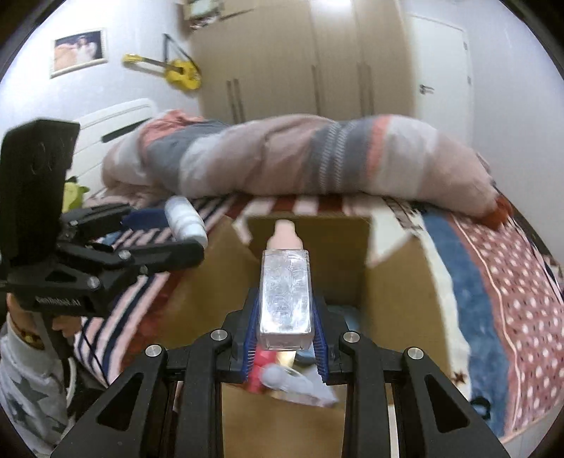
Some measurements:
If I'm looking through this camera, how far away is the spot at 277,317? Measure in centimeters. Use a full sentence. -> The spot at 277,317 sits 9.6 centimeters from the camera.
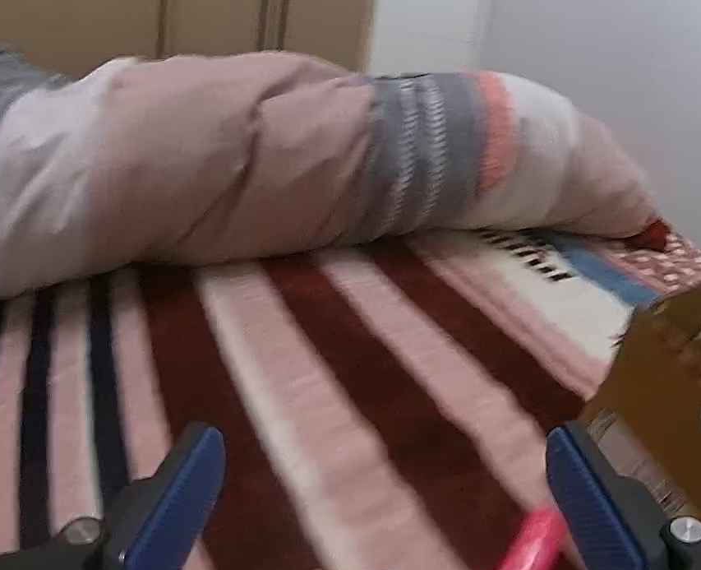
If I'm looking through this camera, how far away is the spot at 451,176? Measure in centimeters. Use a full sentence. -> The spot at 451,176 sits 59.9 centimeters from the camera.
